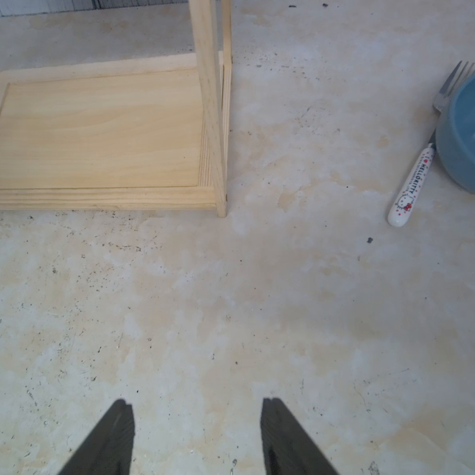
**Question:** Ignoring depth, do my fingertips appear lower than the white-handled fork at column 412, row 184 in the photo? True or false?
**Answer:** True

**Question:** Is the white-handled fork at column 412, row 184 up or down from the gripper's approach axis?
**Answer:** Up

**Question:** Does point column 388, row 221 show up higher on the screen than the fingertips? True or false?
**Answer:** True

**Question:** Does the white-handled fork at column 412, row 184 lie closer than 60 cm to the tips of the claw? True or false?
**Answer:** True

